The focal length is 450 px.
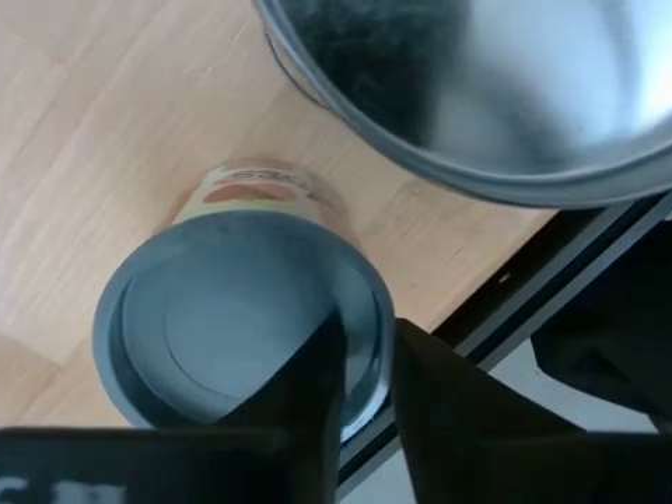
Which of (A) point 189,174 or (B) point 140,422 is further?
(A) point 189,174

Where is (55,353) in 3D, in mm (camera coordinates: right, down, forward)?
(-97, 35, 151)

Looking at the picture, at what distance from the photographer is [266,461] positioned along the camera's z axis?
0.035 metres

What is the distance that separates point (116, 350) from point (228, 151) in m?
0.064

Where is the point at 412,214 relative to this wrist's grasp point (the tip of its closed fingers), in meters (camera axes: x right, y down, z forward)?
(0.017, -0.032, 0.034)

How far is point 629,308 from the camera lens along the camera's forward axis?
16.5cm

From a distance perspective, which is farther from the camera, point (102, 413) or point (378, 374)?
point (102, 413)

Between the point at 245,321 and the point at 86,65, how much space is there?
3.25 inches

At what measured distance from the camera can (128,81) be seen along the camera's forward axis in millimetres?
121

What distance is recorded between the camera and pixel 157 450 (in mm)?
35

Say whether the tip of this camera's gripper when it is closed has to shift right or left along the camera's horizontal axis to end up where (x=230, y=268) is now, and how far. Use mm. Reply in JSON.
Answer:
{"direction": "left", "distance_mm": 29}

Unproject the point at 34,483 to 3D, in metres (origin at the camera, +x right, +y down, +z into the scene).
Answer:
(-0.025, 0.019, 0.036)

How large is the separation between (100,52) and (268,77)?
44 mm

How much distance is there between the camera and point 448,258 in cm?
15.1

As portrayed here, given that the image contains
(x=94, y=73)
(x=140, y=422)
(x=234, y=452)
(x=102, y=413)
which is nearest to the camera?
(x=234, y=452)

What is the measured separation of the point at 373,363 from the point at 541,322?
8.8 cm

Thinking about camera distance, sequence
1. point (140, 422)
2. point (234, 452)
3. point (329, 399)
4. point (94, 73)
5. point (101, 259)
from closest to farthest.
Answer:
point (234, 452) < point (329, 399) < point (140, 422) < point (94, 73) < point (101, 259)

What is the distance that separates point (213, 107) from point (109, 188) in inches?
1.56

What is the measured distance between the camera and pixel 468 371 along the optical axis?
0.252 ft

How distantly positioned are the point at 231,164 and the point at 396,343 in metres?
0.070

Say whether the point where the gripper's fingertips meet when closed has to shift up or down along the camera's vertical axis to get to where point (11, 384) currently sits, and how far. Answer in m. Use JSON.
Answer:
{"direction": "down", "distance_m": 0.026}

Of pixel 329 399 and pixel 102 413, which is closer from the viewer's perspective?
pixel 329 399

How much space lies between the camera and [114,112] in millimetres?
124

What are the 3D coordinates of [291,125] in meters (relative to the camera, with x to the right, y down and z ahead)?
(-0.013, -0.036, 0.130)

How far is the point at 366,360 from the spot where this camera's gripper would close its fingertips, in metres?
0.009

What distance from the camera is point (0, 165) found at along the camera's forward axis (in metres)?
0.126

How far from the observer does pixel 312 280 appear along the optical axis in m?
0.096
